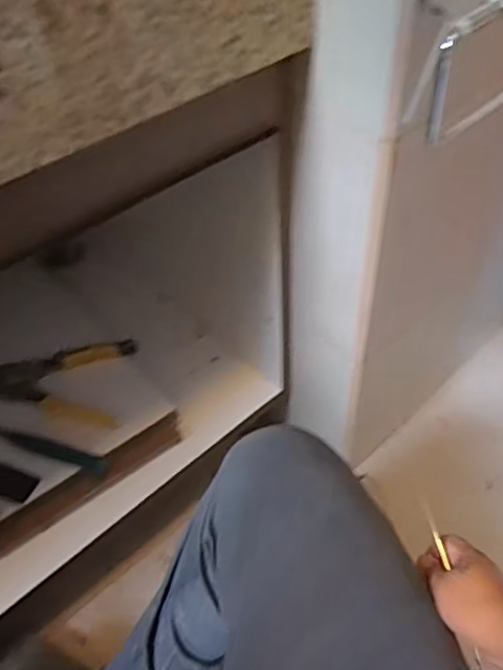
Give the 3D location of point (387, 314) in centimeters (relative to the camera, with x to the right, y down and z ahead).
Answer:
(16.9, -1.9, 76.3)

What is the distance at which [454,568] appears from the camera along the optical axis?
0.51 meters

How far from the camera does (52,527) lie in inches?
31.51

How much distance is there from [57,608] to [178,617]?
0.31 meters

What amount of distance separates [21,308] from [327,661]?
0.79m

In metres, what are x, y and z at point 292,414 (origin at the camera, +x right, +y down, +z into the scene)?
(0.069, 0.130, 0.966)

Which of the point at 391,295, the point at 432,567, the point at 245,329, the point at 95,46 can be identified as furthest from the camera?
the point at 245,329

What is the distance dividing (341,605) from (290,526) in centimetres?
7.9

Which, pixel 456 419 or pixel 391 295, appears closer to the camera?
pixel 391 295

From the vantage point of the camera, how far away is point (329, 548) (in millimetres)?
503

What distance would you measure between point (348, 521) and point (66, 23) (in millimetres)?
402

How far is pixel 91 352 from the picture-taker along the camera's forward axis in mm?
941

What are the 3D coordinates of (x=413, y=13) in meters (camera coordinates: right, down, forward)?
(0.126, -0.236, 0.500)

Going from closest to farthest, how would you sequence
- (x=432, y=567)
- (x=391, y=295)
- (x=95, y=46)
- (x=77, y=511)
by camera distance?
(x=95, y=46), (x=432, y=567), (x=391, y=295), (x=77, y=511)

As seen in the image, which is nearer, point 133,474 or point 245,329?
point 133,474

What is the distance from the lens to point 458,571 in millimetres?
500

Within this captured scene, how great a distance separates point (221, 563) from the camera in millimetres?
572

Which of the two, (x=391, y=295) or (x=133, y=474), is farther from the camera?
(x=133, y=474)

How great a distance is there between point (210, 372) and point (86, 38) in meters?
0.58

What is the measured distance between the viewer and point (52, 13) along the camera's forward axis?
0.42 meters

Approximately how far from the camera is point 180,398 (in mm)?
923

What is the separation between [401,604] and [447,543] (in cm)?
9.1

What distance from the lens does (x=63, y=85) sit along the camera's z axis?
0.45 metres
